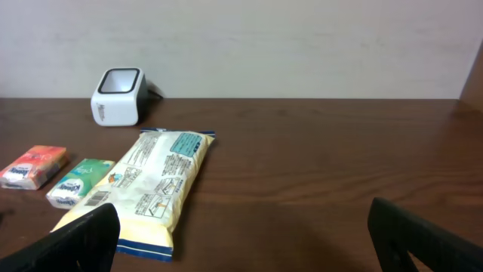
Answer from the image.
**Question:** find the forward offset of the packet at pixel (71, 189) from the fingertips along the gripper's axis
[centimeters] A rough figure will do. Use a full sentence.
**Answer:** Moving straight along its axis, the tool tip reaches the level of the packet at pixel (71, 189) after 17 cm.

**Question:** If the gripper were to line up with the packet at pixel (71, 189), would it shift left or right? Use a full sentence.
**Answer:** With respect to the fingers, the packet at pixel (71, 189) is located on the left.

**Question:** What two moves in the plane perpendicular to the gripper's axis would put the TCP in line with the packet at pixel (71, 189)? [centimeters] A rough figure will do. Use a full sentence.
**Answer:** To center the packet at pixel (71, 189) on the tool axis, the gripper moves 21 cm left and 11 cm down.

